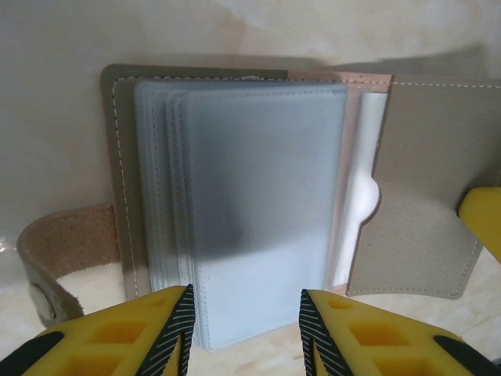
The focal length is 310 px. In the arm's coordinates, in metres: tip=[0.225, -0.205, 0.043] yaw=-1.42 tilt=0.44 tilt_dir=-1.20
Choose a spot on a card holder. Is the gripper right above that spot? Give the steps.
Card holder: pixel (423, 156)
Going straight down, the gripper lands at: (228, 273)
Error right in the image ≈ 0.089 m
Error up in the image ≈ 0.033 m
Image right, in the arm's axes = (cos(yaw), sin(yaw)) = (cos(-1.42), sin(-1.42)) = (0.150, -0.989)
Image up, in the arm's axes = (-sin(yaw), cos(yaw)) = (0.989, 0.150)
Move = error right × image right + error up × image up = 0.089 × (0.150, -0.989) + 0.033 × (0.989, 0.150) = (0.046, -0.083) m
Target = tip + move = (0.225, -0.205) + (0.046, -0.083) = (0.271, -0.288) m
Distance to move = √(0.046² + (-0.083)²) = 0.095 m
Lined up (within 0.02 m)? 0.095 ≥ 0.02, so no
